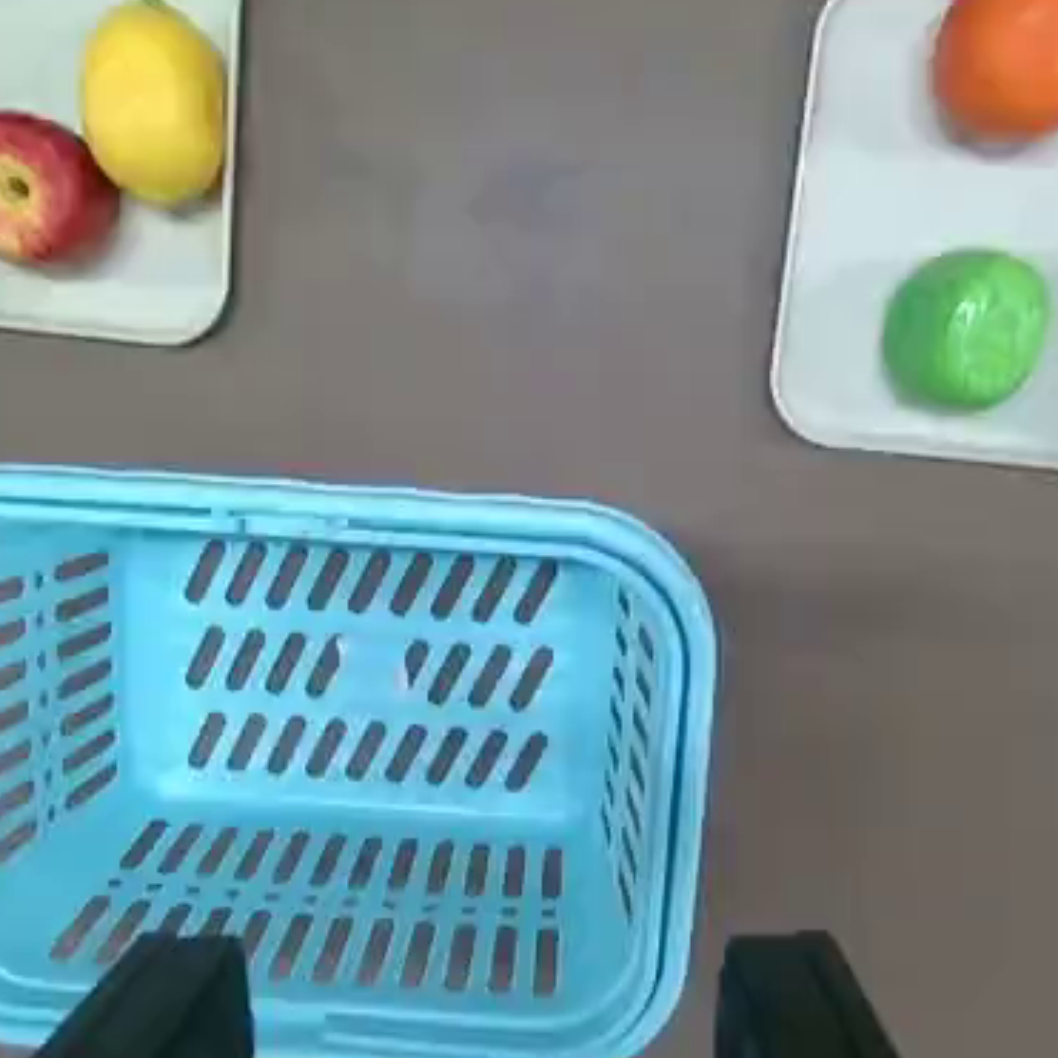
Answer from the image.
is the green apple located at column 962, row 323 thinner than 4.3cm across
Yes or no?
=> no
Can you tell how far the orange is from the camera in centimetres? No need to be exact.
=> 45
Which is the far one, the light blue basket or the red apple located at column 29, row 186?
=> light blue basket
